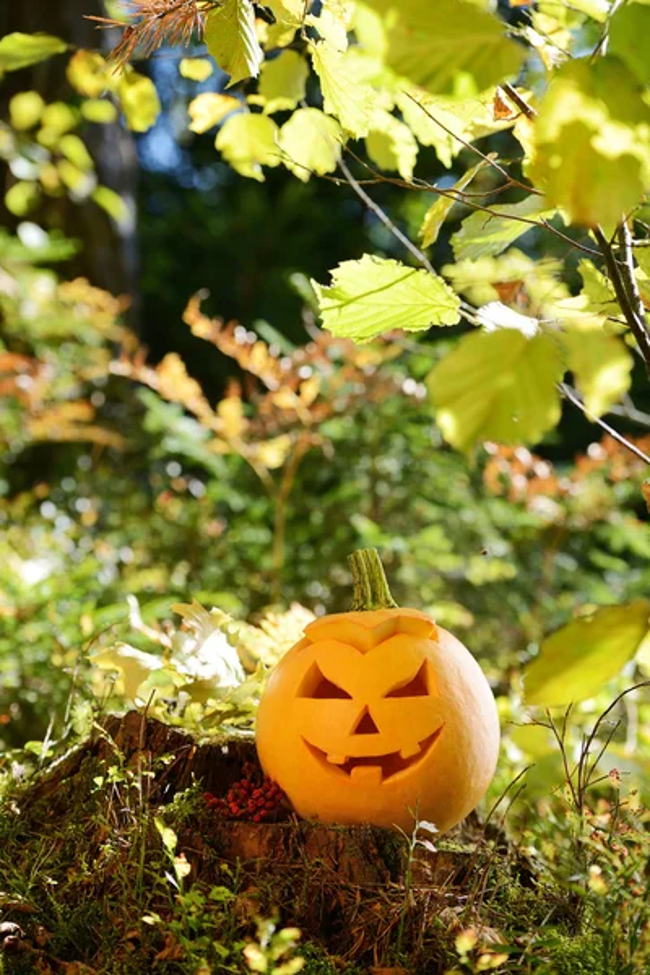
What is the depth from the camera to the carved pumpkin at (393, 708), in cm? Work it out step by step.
Edges: (256, 720), (498, 720)
True span parallel to the image plane: about 26.4 cm
Apparent span = 498 - 256 = 242 px
Focal length: about 960 px
Distance = focal length * true span / apparent span = 960 * 26.4 / 242 = 104.7 cm
